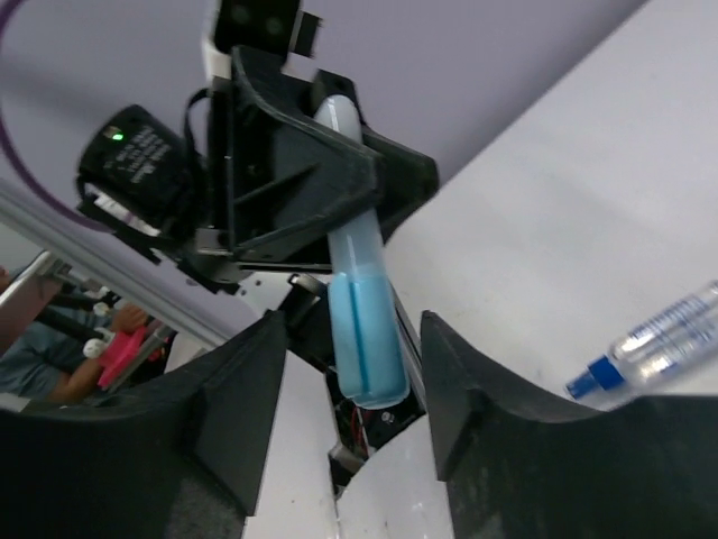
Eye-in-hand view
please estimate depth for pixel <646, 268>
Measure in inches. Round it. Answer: 15 in.
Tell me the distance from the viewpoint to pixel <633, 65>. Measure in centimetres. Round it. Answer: 56 cm.
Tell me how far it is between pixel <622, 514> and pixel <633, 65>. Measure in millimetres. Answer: 679 mm.
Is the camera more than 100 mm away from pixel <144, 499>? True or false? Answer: False.
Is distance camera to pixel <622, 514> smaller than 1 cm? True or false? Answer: False.
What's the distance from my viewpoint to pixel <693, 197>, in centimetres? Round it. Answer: 38 cm.
